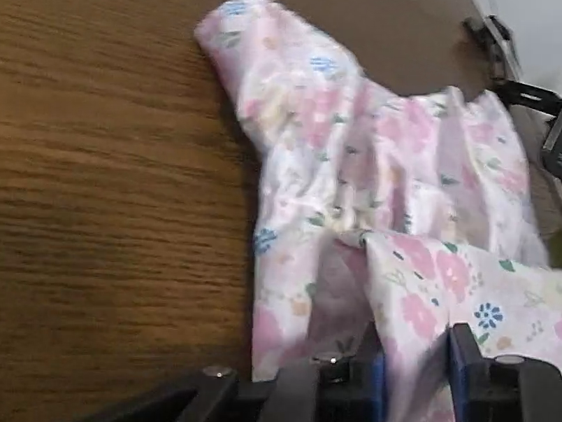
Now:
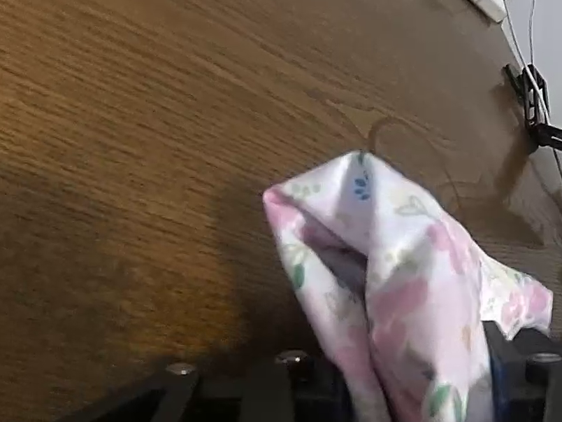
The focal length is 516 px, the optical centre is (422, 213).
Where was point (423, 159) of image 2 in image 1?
hidden
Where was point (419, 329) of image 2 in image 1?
out of view
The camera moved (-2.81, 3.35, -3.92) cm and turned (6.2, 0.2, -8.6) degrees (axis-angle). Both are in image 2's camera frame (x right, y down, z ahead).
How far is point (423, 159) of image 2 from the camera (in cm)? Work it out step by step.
In image 1: hidden, so can't triangulate
Depth by eye ≈ 28.1 cm
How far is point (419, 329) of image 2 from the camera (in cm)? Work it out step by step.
In image 1: out of view, so can't triangulate
Depth by eye ≈ 11.0 cm
